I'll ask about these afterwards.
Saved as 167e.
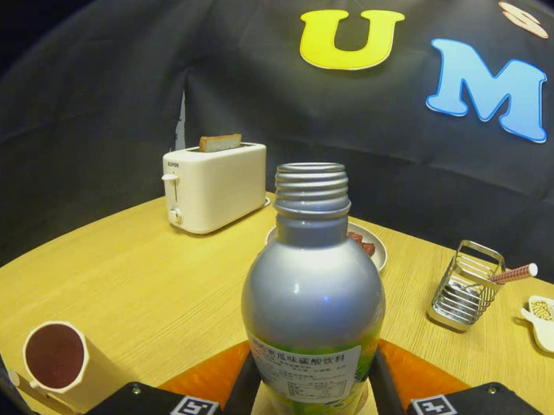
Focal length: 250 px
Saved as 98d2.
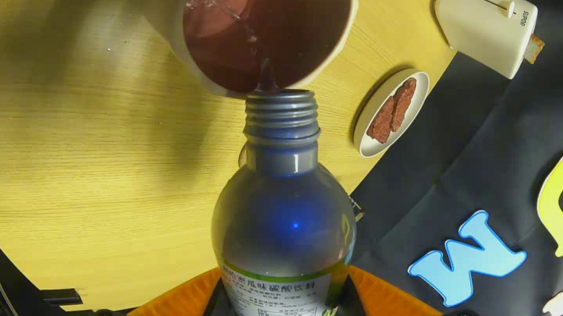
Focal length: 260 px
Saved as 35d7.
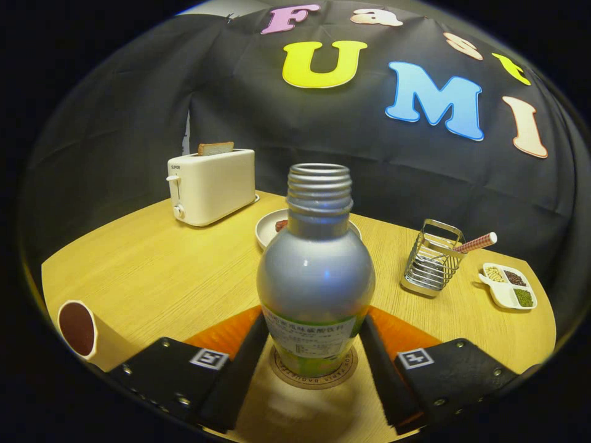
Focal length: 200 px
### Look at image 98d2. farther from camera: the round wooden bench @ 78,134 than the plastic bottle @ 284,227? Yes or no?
Yes

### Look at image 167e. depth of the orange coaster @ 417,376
Roughly 7.3 centimeters

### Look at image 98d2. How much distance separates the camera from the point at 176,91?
Roughly 22.1 centimeters

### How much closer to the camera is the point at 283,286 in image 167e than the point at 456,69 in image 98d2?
47.9 centimeters

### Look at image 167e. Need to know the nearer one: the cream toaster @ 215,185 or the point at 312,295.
The point at 312,295

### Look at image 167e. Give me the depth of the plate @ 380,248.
Roughly 37.3 centimeters

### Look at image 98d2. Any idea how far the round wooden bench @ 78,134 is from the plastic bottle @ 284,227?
Roughly 22.3 centimeters

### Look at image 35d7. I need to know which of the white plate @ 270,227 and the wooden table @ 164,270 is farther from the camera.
The white plate

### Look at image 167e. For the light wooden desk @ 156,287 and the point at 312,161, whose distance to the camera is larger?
The point at 312,161

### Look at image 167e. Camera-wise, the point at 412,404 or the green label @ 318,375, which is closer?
The point at 412,404

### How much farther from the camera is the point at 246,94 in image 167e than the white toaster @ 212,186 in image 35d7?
36.3 centimeters

